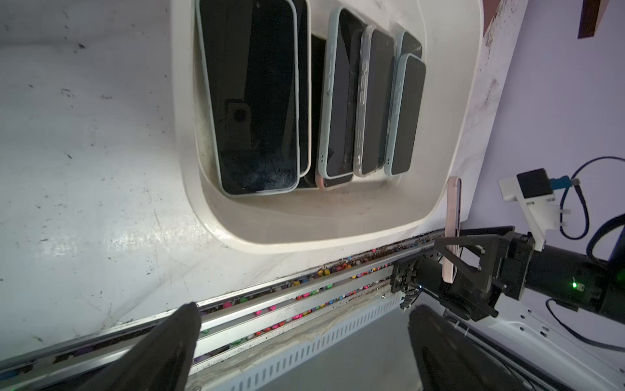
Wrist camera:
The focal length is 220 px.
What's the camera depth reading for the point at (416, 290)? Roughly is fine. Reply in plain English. Looks like 51 centimeters.
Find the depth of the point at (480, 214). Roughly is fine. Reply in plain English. Roughly 67 centimeters from the viewpoint.
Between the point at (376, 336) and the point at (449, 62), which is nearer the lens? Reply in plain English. The point at (449, 62) is nearer.
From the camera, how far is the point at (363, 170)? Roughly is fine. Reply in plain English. It's roughly 27 centimeters from the lens.
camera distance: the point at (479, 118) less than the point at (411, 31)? No.
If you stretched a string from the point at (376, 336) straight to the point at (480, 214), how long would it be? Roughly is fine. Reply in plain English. I get 49 centimeters.
